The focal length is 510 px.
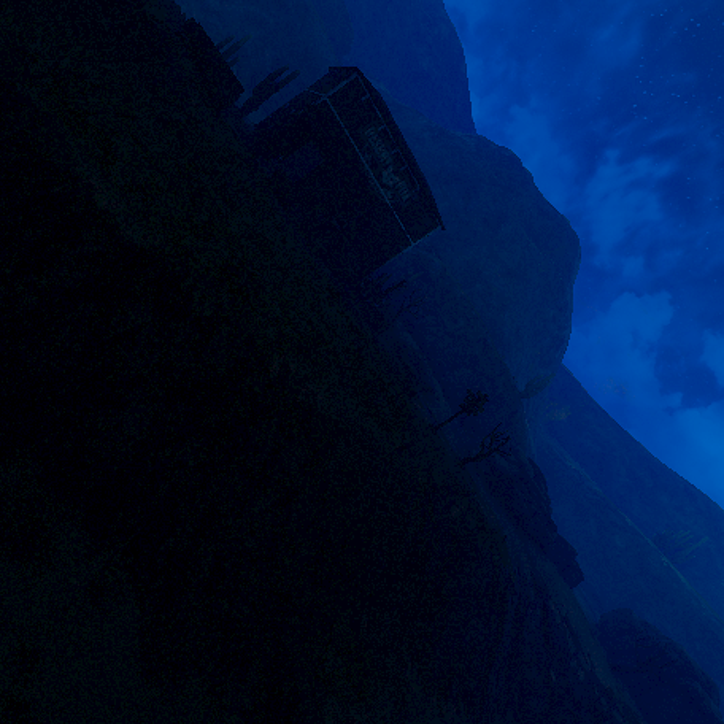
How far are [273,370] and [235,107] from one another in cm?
2528

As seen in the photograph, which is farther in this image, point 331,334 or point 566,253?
point 566,253

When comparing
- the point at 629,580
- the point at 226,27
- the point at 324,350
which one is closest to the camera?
the point at 324,350

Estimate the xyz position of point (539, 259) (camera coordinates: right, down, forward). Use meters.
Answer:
(23.64, -13.77, 66.72)

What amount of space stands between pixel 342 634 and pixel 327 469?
4.96 meters

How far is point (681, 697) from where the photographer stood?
35.5 meters

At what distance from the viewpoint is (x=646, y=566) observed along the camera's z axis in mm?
62081

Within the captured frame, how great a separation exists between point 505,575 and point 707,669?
4378 centimetres

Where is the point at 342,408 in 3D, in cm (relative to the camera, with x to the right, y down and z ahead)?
(-69, 162, 1814)

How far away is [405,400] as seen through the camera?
24219 millimetres

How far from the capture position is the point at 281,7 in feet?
163

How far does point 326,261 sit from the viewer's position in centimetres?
2920

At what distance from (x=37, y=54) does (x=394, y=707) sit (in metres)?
21.6

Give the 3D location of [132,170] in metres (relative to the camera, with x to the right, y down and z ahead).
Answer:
(-6.47, -5.43, 14.16)

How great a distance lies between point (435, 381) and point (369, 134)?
65.1 feet

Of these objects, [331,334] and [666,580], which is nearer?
[331,334]

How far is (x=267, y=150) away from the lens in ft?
79.1

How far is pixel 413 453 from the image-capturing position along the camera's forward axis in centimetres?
2153

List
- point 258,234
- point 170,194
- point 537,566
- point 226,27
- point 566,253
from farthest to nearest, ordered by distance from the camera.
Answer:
point 566,253
point 226,27
point 537,566
point 258,234
point 170,194

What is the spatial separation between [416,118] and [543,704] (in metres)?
70.5

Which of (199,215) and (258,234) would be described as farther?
(258,234)

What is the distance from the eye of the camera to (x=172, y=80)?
18.8m

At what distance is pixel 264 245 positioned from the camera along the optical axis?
18820 millimetres
